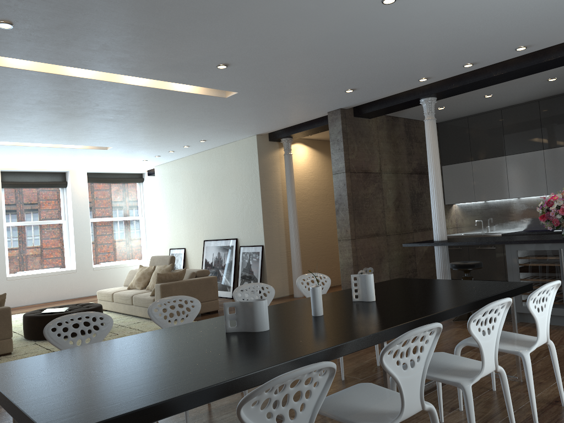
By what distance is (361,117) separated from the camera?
7.57m

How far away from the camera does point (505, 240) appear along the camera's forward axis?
18.2 feet

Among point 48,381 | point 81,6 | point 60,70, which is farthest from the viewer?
point 60,70

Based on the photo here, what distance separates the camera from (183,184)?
1089 centimetres

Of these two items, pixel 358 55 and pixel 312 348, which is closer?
pixel 312 348

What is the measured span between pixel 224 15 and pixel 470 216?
22.1 ft

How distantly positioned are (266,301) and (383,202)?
546cm

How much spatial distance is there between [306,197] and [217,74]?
459cm

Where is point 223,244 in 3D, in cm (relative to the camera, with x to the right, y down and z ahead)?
(-116, 65, 971)

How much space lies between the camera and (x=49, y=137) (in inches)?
308

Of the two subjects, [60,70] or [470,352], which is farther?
[60,70]

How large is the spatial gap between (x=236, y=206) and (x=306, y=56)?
15.8 feet

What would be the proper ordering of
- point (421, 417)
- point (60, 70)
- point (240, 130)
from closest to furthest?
point (421, 417), point (60, 70), point (240, 130)

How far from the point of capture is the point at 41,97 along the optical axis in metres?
5.65

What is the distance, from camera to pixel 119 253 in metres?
12.5

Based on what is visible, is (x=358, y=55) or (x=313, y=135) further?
(x=313, y=135)

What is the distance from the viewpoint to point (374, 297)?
336 centimetres

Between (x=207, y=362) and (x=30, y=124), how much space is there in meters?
6.05

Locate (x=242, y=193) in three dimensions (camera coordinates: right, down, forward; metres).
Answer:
(-0.76, -0.35, 9.26)

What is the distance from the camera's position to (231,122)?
7720 millimetres

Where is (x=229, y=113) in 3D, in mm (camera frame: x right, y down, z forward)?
(-764, -1428, 7094)

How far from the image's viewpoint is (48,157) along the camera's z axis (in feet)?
31.2

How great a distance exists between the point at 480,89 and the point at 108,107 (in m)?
5.05
